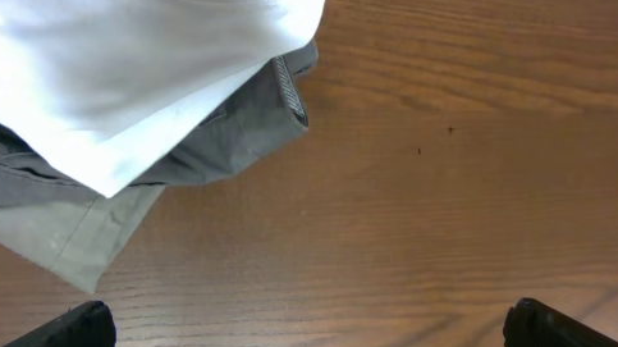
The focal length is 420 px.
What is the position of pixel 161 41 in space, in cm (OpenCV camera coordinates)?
(-7.1, -6.3, 20.0)

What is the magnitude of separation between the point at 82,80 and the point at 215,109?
8.0cm

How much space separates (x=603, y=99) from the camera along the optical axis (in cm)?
42.7

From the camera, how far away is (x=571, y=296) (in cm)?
39.7

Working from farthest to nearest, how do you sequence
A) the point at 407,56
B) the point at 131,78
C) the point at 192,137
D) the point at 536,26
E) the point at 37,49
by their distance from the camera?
the point at 536,26, the point at 407,56, the point at 192,137, the point at 131,78, the point at 37,49

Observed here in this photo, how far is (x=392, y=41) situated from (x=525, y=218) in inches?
8.11

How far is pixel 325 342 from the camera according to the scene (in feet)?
1.065

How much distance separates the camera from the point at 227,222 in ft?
1.018

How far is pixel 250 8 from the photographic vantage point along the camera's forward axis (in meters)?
0.217

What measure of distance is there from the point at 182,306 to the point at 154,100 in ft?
0.519

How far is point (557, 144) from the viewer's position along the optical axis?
40.5 centimetres

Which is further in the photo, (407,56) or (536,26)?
(536,26)

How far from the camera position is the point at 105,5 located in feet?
0.600

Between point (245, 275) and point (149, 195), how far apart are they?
0.298 feet

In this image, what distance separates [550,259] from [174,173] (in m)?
0.352

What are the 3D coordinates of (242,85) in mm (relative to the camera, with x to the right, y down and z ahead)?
(-40, -53, 248)

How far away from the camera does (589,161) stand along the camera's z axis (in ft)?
1.362

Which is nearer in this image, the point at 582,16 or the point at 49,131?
the point at 49,131

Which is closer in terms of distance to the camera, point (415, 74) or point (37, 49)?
point (37, 49)

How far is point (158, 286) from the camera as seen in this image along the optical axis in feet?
0.962

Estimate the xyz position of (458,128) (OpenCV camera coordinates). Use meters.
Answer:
(0.135, -0.040, 0.374)

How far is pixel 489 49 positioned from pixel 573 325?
1.204 feet

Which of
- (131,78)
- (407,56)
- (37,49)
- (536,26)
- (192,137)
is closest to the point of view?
(37,49)
